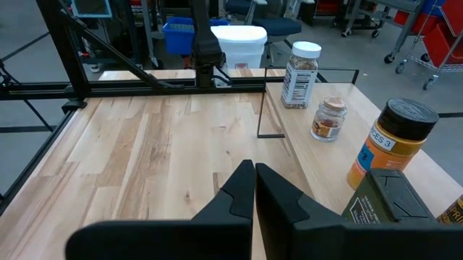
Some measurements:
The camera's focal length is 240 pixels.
1. How far does the jar located at [302, 64] extend at its longest?
11.1 centimetres
2. What does the jar located at [302, 64] measure across?
5.0 centimetres
3. Out of the black lid located at [409, 118] and the jar located at [302, 64], which is closer in?
the black lid
